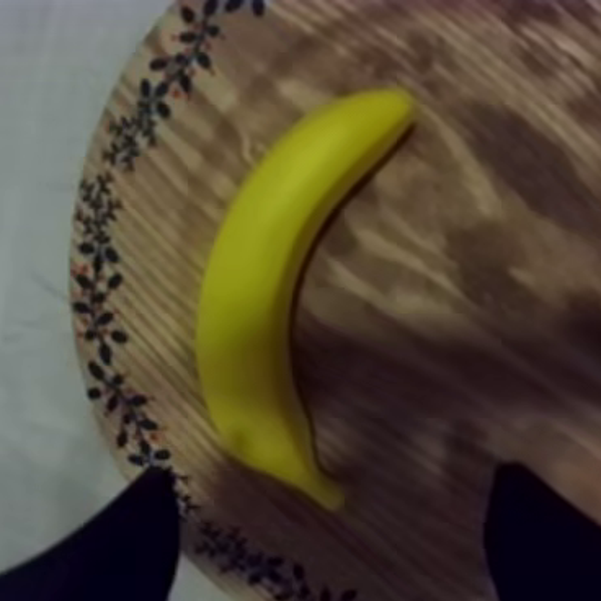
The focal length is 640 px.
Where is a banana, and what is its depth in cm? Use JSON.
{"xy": [338, 141], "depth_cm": 22.6}
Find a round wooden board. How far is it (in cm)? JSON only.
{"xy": [575, 316], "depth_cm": 22.1}
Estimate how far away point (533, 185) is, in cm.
21.9
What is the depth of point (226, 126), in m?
0.248
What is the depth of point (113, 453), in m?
0.276
